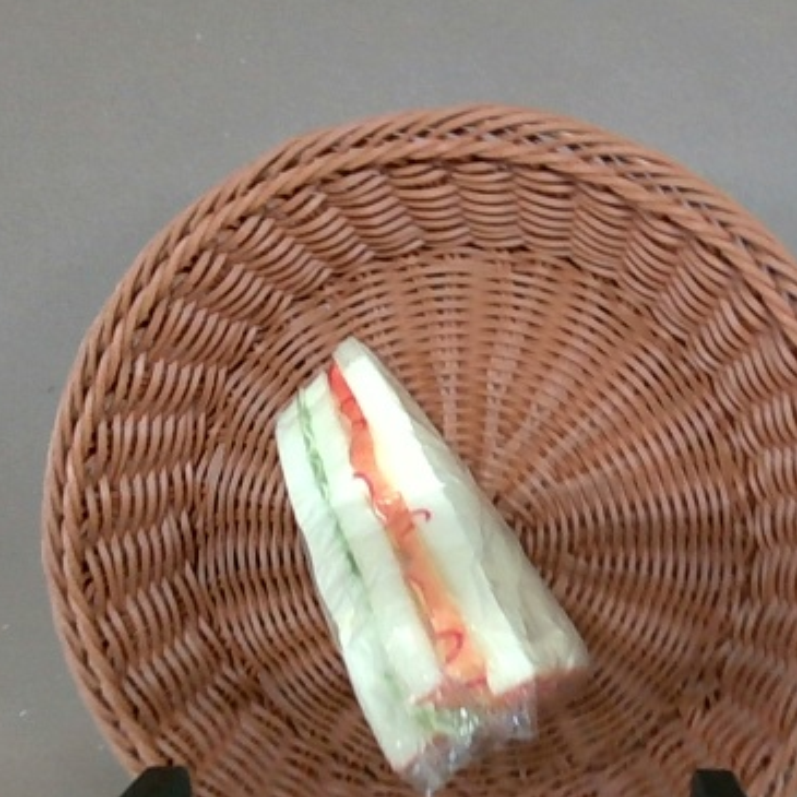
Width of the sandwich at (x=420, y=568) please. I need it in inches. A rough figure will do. 2 inches
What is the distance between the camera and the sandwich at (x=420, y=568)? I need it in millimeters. 243 millimeters
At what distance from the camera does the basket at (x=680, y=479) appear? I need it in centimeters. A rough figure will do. 33 centimeters
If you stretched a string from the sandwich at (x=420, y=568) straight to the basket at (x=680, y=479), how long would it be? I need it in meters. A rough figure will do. 0.13 meters
